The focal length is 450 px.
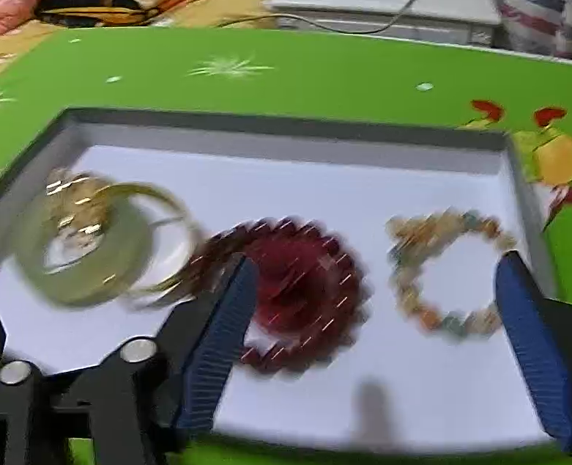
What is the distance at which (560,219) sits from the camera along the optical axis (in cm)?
21.7

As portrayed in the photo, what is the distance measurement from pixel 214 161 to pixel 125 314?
0.112m

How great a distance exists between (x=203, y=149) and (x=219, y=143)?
0.012 m

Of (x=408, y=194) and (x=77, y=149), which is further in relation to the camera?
(x=77, y=149)

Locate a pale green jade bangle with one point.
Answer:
[80, 289]

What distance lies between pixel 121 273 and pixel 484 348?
0.170m

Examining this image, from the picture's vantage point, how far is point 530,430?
14.6 centimetres

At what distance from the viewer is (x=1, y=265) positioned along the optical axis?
0.748ft

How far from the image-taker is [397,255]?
20.4 cm

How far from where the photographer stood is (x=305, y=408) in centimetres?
16.8

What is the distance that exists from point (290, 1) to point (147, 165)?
822mm

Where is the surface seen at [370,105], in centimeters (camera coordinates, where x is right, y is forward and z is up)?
(6.0, 31.0, 9.0)

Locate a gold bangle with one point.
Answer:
(176, 245)

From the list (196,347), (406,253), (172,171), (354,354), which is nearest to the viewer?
(196,347)

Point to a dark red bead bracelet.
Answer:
[300,297]

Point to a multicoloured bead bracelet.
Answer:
(446, 273)

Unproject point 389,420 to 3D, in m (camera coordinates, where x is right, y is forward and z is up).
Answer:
(0.036, 0.160, -0.073)

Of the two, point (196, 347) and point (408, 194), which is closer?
point (196, 347)

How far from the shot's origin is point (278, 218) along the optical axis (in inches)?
9.32

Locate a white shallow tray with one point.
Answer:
(300, 172)

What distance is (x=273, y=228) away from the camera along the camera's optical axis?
0.217 metres

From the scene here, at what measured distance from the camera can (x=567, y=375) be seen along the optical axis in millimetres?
67
